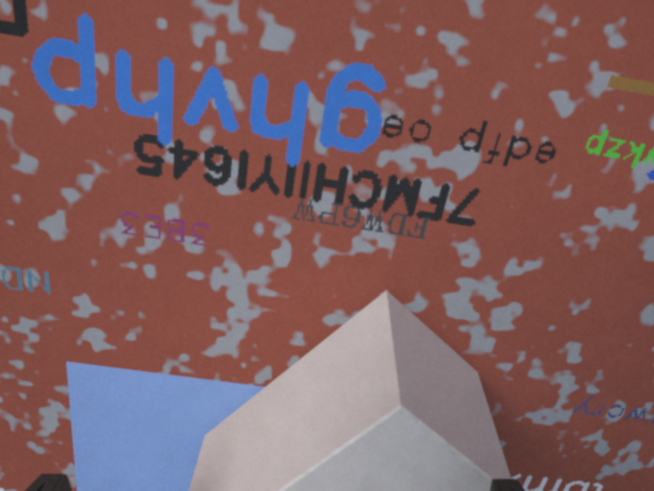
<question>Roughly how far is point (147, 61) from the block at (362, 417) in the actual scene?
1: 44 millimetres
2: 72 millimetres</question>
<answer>2</answer>
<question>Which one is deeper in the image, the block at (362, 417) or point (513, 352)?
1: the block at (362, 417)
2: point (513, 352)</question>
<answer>2</answer>
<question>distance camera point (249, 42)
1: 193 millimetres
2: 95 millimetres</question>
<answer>2</answer>
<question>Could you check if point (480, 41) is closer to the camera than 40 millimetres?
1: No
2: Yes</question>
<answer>1</answer>
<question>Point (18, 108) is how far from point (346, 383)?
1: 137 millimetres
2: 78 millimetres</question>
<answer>2</answer>
